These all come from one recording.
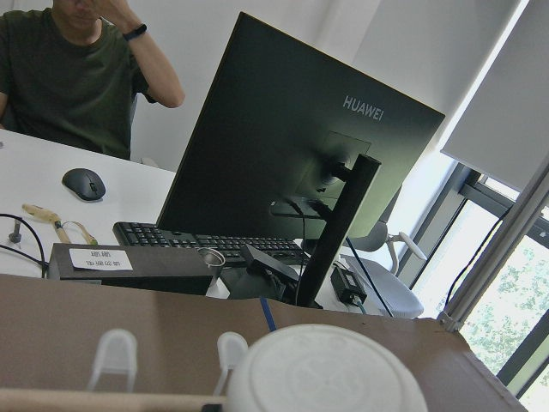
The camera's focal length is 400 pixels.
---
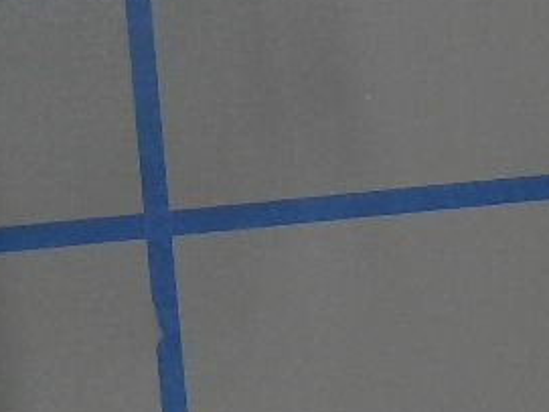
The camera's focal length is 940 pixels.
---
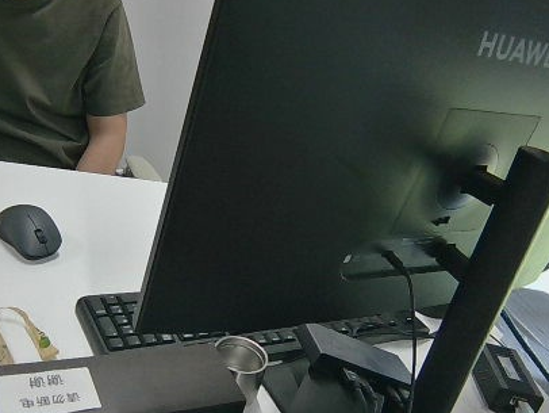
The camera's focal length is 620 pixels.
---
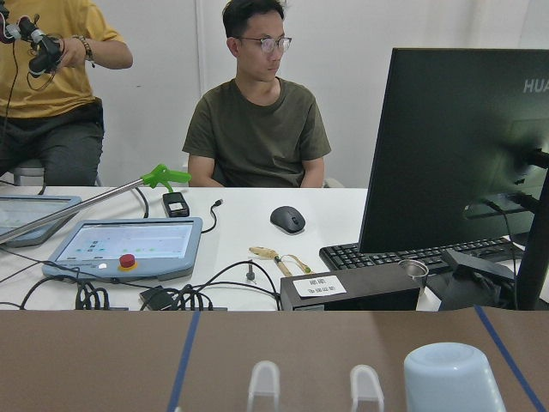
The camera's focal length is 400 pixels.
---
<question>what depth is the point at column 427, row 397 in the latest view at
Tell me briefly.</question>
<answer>26.4cm.</answer>
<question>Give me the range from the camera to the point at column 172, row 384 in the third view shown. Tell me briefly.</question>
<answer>It's 54.2cm away.</answer>
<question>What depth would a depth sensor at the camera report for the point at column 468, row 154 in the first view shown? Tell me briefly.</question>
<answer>209.7cm, roughly.</answer>
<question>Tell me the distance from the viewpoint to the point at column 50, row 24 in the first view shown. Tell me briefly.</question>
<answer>Approximately 108.7cm.</answer>
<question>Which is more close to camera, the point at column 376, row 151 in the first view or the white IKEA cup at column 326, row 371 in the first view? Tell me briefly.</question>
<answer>Should be the white IKEA cup at column 326, row 371 in the first view.</answer>
